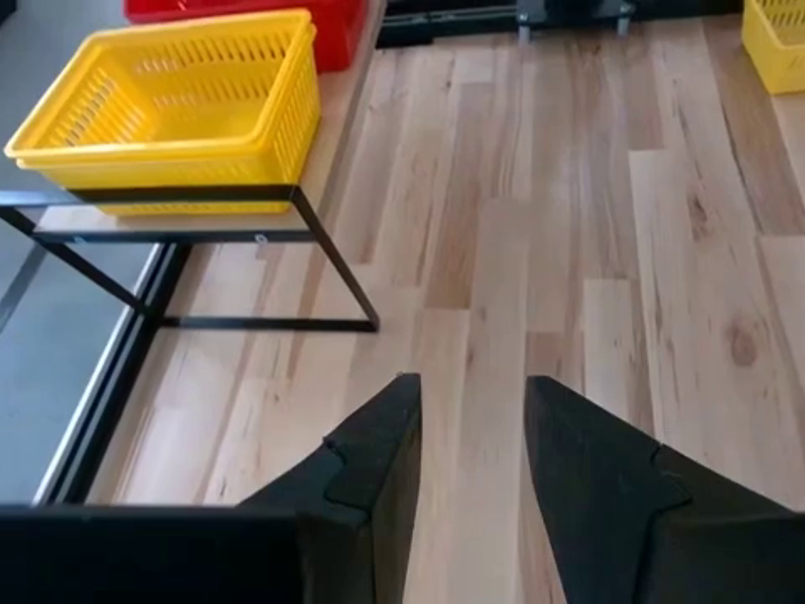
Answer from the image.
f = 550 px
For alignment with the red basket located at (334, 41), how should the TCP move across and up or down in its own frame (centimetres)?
left by 7.9 and up by 10.0
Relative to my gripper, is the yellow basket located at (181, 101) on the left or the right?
left
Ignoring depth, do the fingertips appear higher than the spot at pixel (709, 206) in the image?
no
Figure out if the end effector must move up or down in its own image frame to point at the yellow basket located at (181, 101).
up
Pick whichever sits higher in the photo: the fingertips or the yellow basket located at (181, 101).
the yellow basket located at (181, 101)
